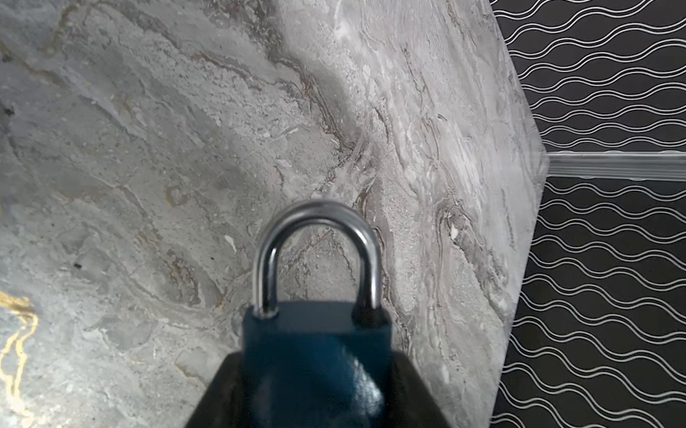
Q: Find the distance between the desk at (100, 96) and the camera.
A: 175 millimetres
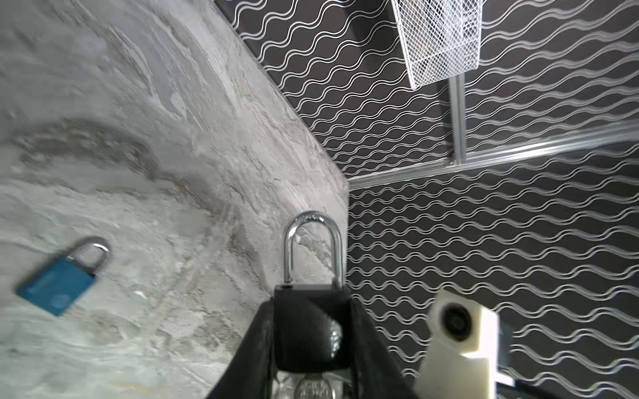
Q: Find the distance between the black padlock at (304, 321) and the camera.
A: 84 millimetres
